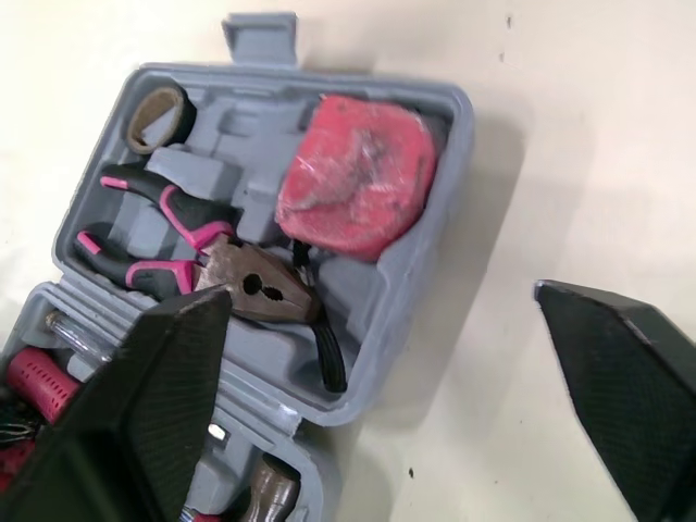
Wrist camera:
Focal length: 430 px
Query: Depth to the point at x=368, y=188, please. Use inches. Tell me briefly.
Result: The point at x=368, y=188 lies at roughly 5.8 in from the camera.
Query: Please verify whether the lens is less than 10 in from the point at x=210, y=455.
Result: yes
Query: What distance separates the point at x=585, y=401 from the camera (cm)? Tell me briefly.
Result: The point at x=585, y=401 appears at a camera distance of 8.0 cm.
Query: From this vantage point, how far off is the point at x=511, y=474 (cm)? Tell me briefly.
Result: Relative to the camera, the point at x=511, y=474 sits at a depth of 12.2 cm.
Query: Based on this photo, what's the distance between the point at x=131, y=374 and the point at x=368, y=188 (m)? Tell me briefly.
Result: The straight-line distance between the point at x=131, y=374 and the point at x=368, y=188 is 0.102 m.
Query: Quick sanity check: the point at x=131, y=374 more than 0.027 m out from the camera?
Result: yes
